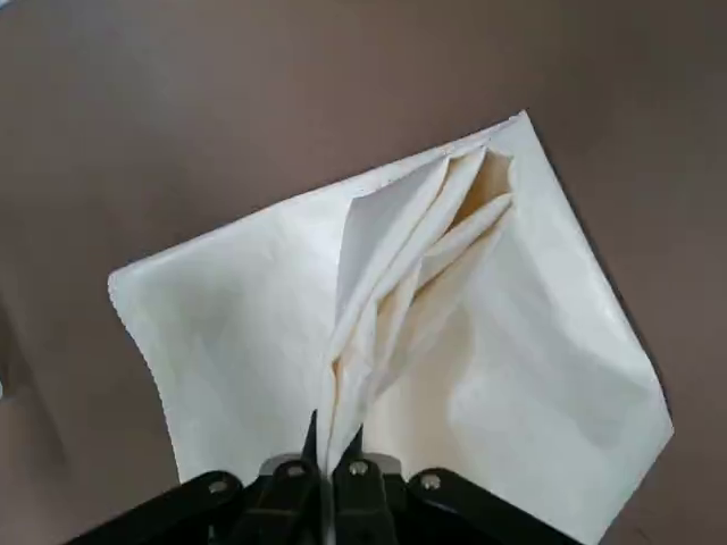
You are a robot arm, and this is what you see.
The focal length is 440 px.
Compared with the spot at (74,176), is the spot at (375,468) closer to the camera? yes
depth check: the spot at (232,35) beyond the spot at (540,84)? yes
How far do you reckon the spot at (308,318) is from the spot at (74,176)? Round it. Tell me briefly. The real-world distance between the spot at (308,318) and the spot at (74,176) is approximately 26 cm.
